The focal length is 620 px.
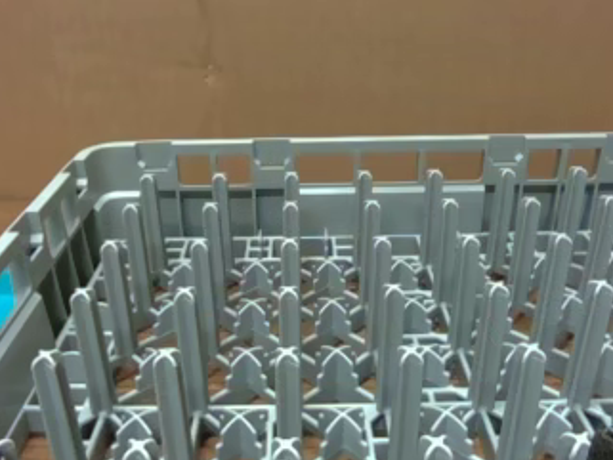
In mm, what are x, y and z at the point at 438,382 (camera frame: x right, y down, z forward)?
(77, 89, 363)

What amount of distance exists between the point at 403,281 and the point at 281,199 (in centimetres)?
11.9

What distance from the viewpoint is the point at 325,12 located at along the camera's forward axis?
1.805ft

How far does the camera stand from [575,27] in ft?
1.785

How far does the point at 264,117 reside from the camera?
59.5cm

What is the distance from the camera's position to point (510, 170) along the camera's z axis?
1.632 feet

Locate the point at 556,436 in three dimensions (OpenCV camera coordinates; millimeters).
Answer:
(126, 104, 313)

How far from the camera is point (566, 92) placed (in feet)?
1.864

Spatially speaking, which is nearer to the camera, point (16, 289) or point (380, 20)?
point (16, 289)

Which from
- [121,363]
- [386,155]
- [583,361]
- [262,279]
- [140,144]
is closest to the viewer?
[583,361]

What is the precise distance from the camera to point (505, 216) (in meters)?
0.501

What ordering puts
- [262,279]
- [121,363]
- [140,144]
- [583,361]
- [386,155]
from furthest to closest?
1. [386,155]
2. [140,144]
3. [262,279]
4. [121,363]
5. [583,361]

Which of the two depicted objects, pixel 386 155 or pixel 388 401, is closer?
pixel 388 401

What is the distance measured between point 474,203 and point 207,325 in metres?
0.243

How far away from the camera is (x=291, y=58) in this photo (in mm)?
569

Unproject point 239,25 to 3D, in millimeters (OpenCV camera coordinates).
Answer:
(-60, -185, 559)

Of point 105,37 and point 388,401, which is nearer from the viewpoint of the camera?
point 388,401

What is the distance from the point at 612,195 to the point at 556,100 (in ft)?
0.451

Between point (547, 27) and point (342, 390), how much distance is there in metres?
0.381

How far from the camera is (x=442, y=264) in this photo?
464mm

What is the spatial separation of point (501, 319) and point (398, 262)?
0.167 m

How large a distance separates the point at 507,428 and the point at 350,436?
0.258 feet

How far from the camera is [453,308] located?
0.405 metres
